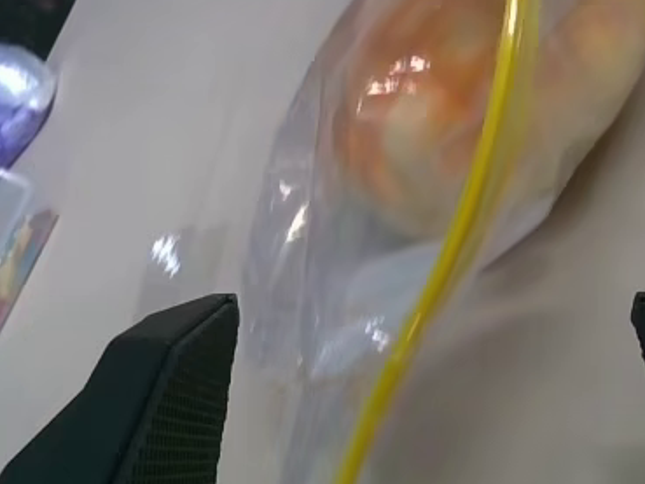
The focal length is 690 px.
(1) In this image, which is closer: the spot at pixel 13,53 or the spot at pixel 614,72?
Solution: the spot at pixel 614,72
(2) How far is the spot at pixel 506,413 from me, looking through this camera? A rough figure will do. Spell it out.
Solution: fourteen centimetres
(3) How far away from the viewer does the spot at pixel 130,449 sit? A rough figure will do. Spell it out.
Solution: six centimetres
(4) How far into the scene is the spot at pixel 544,355, counting from the camera? A rough figure will do. Spell it out.
Solution: fourteen centimetres
(5) Looking at this photo, is the spot at pixel 203,387 or the spot at pixel 9,76 farther from where the picture was taken?
Solution: the spot at pixel 9,76
